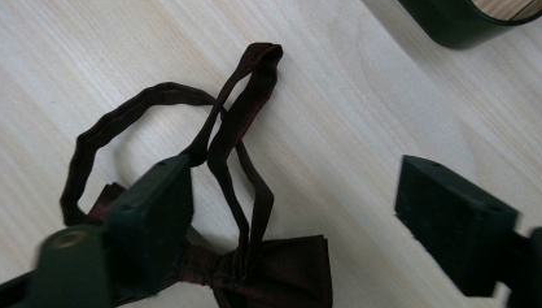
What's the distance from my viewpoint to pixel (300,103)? 13.9 centimeters
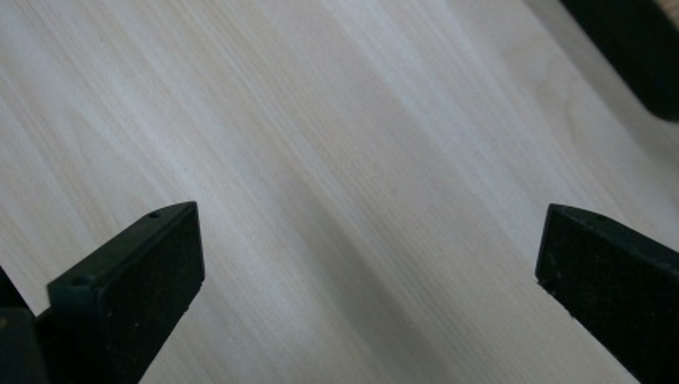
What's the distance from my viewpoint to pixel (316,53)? 16.1 centimeters
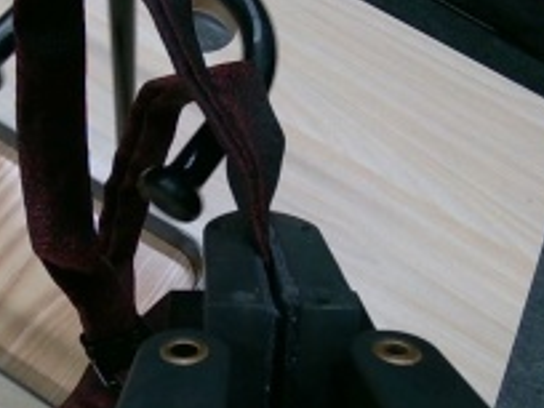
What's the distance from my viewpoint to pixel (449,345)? 32.3 centimeters
